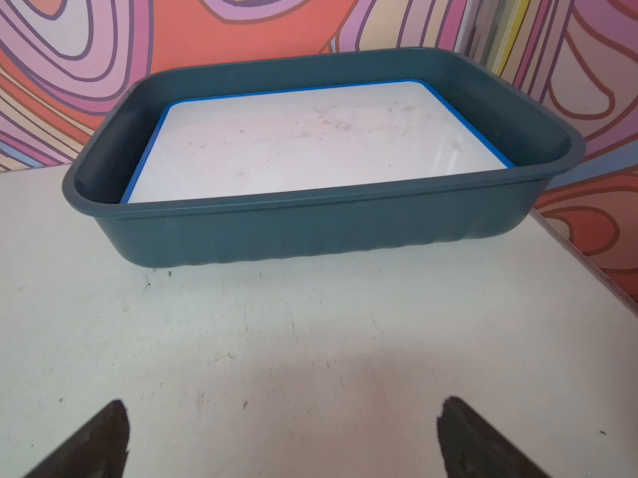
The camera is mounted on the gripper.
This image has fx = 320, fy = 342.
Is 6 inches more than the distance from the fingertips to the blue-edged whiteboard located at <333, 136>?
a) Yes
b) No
b)
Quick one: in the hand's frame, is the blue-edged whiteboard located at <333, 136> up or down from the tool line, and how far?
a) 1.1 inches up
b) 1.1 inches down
a)
